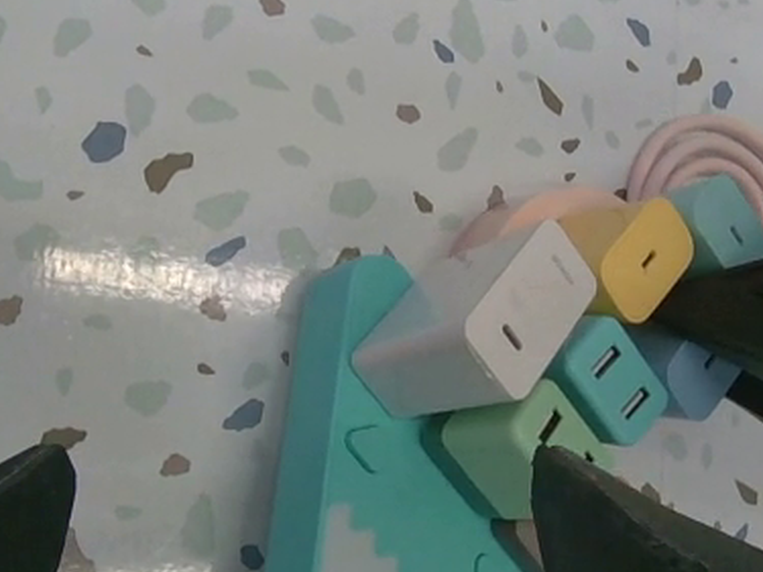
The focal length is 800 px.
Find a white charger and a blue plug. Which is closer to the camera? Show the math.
White charger: at (477, 330), depth ≈ 21.7 cm
Blue plug: at (599, 367), depth ≈ 24.9 cm
Compare the depths: 21.7 < 24.9
Answer: white charger
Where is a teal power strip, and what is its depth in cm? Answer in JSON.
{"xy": [381, 560], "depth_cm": 24.6}
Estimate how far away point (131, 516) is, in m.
0.259
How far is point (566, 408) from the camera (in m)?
0.243
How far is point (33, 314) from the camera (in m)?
0.249
